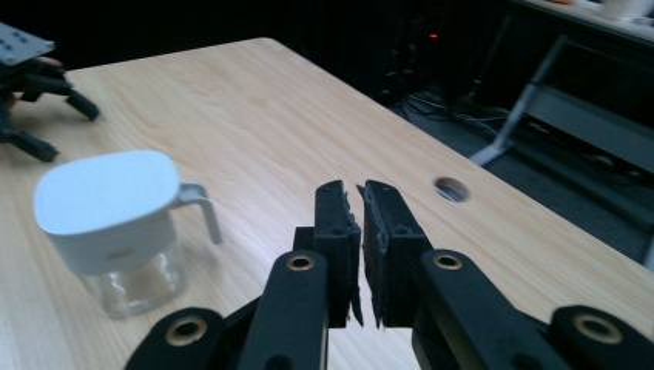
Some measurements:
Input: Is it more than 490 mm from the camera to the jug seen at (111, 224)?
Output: no
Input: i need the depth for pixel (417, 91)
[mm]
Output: about 2164 mm
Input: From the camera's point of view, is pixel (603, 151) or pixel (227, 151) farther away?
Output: pixel (603, 151)
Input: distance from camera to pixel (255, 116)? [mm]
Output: about 527 mm
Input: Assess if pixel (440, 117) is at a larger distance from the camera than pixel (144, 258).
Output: yes
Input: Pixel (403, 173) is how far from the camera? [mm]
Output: about 475 mm
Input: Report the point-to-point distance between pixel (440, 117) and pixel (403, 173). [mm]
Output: about 1665 mm
